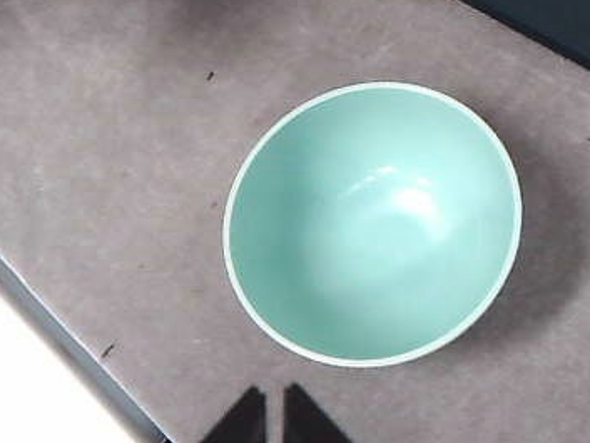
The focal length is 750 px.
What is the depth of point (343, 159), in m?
0.347
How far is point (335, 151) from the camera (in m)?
0.343
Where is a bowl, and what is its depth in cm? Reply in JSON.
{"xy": [373, 224], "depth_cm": 35.3}
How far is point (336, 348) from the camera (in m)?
0.304
